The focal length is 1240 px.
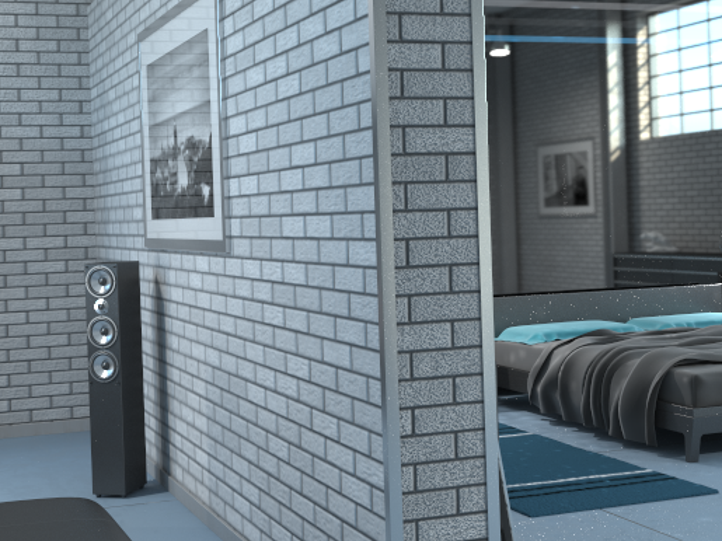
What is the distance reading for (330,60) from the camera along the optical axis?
11.3 feet

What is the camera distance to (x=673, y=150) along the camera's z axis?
8.61 meters

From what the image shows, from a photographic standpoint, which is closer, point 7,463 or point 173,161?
point 173,161

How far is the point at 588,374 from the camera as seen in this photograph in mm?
6593

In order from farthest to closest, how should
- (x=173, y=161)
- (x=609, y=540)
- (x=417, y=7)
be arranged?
1. (x=173, y=161)
2. (x=609, y=540)
3. (x=417, y=7)

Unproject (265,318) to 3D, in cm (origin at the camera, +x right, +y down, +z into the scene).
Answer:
(-32, 16, 413)

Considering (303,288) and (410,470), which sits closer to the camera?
(410,470)

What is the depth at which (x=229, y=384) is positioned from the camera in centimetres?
461

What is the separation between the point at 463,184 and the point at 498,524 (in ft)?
2.93

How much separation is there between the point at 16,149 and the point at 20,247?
0.57m

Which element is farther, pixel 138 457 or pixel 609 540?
pixel 138 457

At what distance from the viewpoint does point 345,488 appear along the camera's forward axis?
11.4 feet

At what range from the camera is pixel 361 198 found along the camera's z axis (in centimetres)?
327

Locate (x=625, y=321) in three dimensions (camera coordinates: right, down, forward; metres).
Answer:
(1.76, 0.34, 8.33)

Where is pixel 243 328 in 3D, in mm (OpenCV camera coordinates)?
(-417, 205, 4398)

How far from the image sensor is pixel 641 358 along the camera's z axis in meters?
6.32

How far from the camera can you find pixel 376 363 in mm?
3221

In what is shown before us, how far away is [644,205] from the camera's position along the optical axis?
28.0 feet

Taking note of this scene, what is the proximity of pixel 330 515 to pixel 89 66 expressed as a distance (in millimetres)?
4415

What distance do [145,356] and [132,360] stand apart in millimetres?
465

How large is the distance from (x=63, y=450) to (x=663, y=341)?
131 inches

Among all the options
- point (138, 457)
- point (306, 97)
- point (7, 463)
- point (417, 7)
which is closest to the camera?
point (417, 7)

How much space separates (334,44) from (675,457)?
3.46 metres
